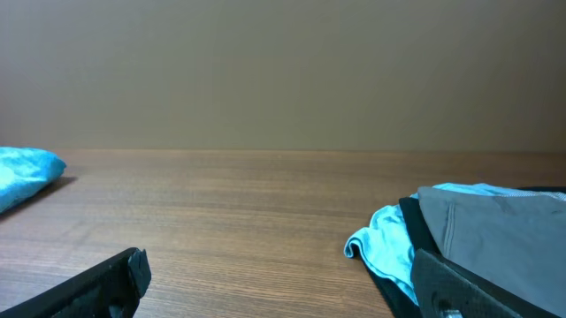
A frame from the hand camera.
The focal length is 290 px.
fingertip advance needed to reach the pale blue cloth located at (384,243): 18.8 centimetres
